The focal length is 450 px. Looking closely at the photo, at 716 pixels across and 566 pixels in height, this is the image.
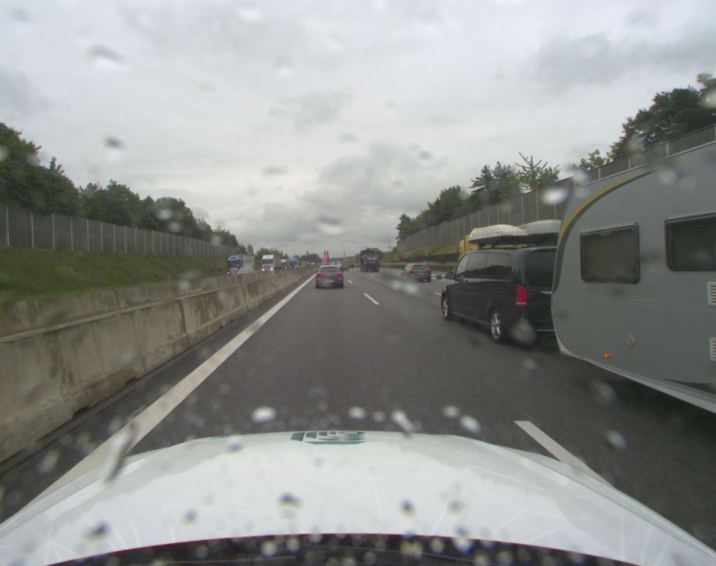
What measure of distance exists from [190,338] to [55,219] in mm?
57620

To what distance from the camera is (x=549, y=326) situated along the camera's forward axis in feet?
22.3

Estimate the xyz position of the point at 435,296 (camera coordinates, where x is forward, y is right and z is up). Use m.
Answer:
(20.35, 3.31, -0.56)

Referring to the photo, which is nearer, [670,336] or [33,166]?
[670,336]

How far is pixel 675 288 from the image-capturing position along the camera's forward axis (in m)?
4.16

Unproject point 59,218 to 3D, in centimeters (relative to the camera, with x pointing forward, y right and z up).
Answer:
(5383, -3822, 811)

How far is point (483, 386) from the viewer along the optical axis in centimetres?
557

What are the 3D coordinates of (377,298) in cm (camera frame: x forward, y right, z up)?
(1941, 73, -63)

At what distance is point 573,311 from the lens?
661 cm

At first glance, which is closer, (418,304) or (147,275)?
(418,304)

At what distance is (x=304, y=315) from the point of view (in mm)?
13330

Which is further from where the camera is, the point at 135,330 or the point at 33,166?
the point at 33,166

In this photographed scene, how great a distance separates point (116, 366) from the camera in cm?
532

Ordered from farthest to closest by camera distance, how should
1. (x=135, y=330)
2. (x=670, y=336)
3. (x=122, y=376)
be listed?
1. (x=135, y=330)
2. (x=122, y=376)
3. (x=670, y=336)

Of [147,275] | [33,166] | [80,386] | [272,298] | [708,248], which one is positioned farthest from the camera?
[147,275]

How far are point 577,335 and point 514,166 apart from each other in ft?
218

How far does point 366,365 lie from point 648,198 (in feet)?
13.2

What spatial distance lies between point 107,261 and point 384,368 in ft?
213

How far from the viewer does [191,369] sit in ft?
20.9

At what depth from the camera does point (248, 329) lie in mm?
10412

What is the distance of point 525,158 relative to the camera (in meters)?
58.0

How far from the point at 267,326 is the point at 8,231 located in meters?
49.4

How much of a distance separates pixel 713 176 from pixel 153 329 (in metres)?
6.70
